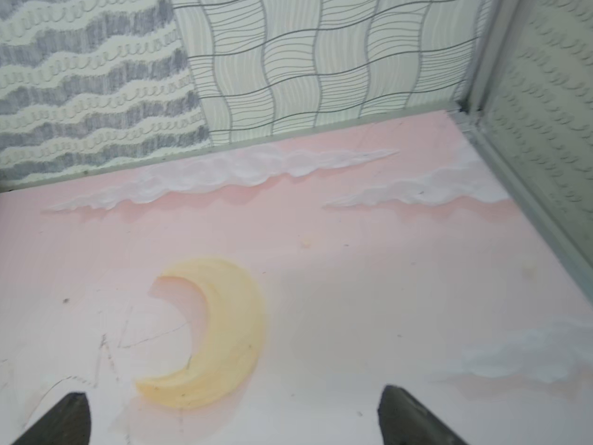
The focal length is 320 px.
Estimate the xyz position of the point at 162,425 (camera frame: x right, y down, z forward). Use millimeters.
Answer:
(-116, 165, 254)

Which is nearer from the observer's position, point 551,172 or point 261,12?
point 261,12

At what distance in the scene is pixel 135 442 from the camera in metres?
0.25

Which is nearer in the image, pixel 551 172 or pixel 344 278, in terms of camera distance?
pixel 344 278

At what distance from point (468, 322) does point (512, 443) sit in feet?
0.28

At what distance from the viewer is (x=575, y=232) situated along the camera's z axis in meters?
0.43

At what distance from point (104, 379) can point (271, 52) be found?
1.371 feet

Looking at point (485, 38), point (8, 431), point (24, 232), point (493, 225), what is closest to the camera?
point (8, 431)

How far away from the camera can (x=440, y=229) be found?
374 mm

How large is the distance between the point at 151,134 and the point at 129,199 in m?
0.11

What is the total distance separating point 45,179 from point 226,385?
495 millimetres

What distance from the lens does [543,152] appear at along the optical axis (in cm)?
45.9

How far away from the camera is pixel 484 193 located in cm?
40.2

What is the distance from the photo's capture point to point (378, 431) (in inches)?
10.14

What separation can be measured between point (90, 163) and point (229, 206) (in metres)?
0.29

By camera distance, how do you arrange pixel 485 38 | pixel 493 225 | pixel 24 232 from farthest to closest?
pixel 485 38, pixel 24 232, pixel 493 225

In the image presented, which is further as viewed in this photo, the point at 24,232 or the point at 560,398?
the point at 24,232

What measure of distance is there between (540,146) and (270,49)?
35.4cm

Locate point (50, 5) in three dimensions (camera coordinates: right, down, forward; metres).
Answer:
(-0.296, -0.246, 0.332)

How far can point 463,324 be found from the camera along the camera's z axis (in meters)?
0.31

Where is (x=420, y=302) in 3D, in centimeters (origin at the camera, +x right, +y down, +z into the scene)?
(11.0, 6.9, 32.3)

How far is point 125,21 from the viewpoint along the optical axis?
36.4 cm

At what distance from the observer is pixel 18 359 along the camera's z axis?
28.7 centimetres
